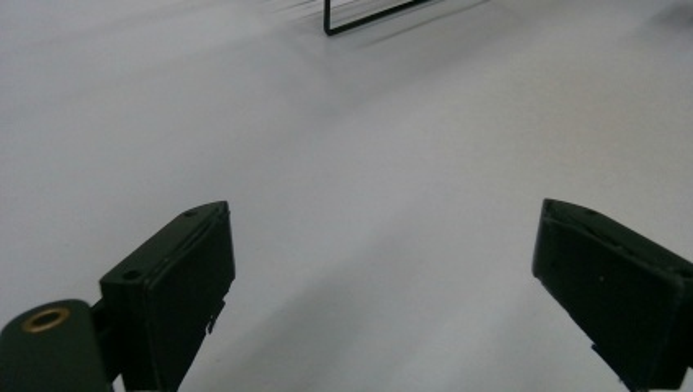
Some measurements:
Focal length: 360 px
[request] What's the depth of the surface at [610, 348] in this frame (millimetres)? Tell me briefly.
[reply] The surface at [610, 348] lies at roughly 72 millimetres from the camera.
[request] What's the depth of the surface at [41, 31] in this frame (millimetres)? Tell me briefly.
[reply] The surface at [41, 31] lies at roughly 238 millimetres from the camera.
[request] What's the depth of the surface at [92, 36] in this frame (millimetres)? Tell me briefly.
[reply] The surface at [92, 36] lies at roughly 240 millimetres from the camera.
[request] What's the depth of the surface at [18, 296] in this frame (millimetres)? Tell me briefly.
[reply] The surface at [18, 296] lies at roughly 137 millimetres from the camera.
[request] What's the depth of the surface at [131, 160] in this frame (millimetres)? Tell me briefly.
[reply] The surface at [131, 160] lies at roughly 181 millimetres from the camera.
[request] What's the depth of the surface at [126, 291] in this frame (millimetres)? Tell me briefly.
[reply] The surface at [126, 291] lies at roughly 60 millimetres from the camera.
